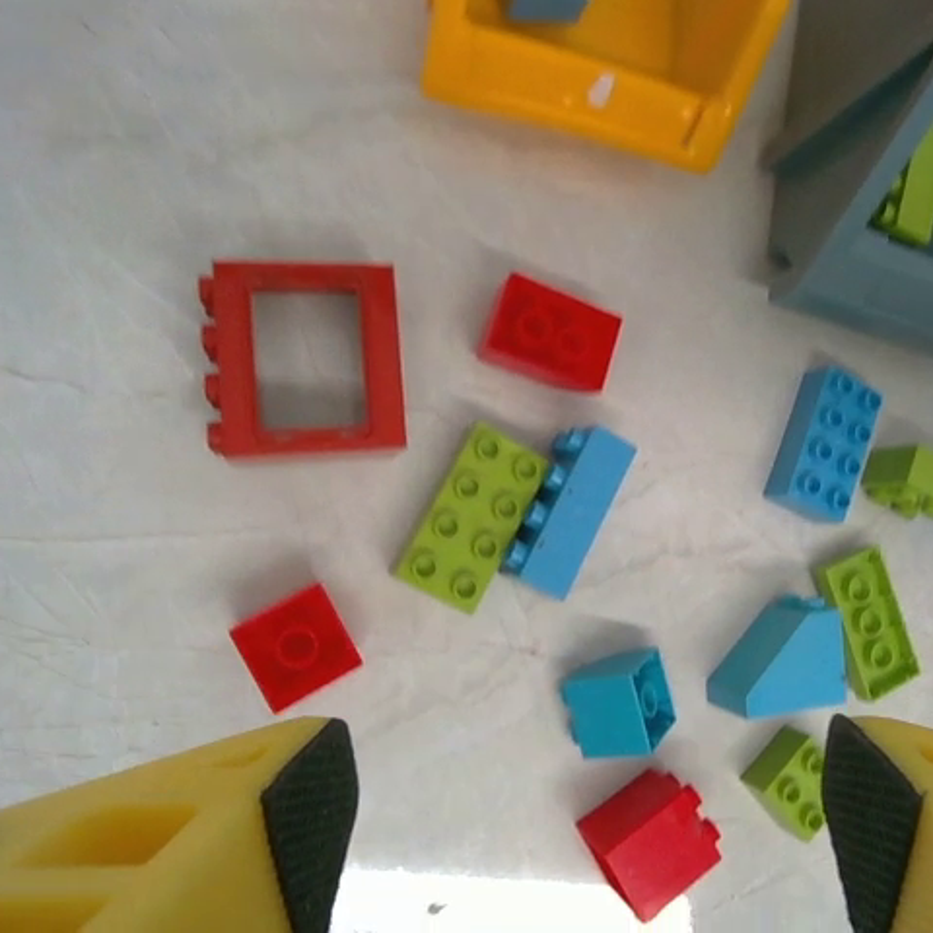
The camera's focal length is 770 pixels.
[request] Which way should I push the hollow red square to get it farther from the small blue cube located at [619, 700]: left or right, from the camera's view?
a. left
b. right
[reply] a. left
[request] In a frame centered on the hollow red square with image x pointing right, is the x coordinate of the small blue cube located at [619, 700] negative or positive?
a. positive
b. negative
[reply] a. positive
